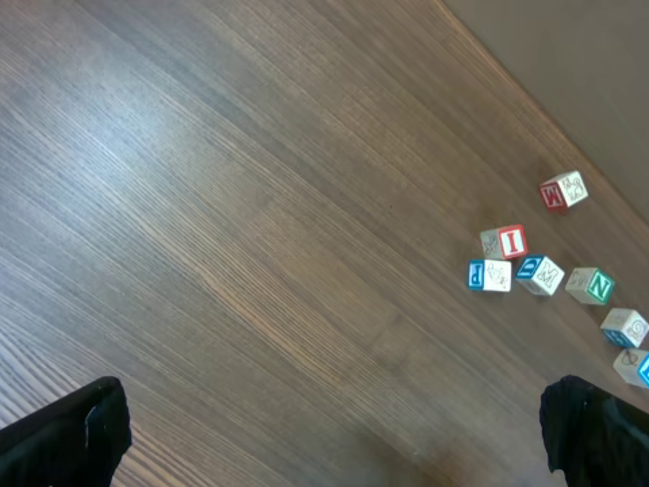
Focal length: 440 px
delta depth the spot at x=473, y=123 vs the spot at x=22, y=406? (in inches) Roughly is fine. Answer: 4 inches.
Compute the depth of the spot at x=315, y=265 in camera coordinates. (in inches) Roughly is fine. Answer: 16 inches.
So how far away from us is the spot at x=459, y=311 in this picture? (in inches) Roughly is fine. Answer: 17 inches.
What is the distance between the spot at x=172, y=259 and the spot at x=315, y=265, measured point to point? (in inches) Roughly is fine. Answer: 5 inches.
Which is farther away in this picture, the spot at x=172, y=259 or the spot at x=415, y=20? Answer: The spot at x=415, y=20.
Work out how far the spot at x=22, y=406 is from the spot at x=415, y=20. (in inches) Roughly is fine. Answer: 20 inches.
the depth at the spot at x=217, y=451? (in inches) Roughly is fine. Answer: 15 inches.
